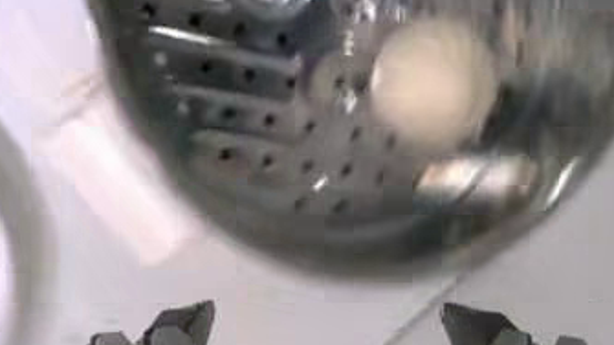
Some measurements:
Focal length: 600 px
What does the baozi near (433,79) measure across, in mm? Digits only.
70

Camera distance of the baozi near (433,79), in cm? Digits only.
32.3

